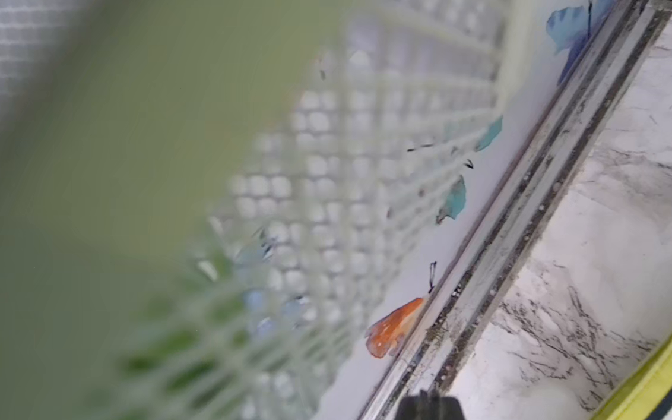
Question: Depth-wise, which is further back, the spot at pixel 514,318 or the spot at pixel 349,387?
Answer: spot at pixel 349,387

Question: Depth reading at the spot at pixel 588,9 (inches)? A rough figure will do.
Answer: 13

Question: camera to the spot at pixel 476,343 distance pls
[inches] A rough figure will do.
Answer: 12

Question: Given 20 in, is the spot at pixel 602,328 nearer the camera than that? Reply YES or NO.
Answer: YES

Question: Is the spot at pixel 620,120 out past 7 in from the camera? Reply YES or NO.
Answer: YES

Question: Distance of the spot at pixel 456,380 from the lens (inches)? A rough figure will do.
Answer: 12

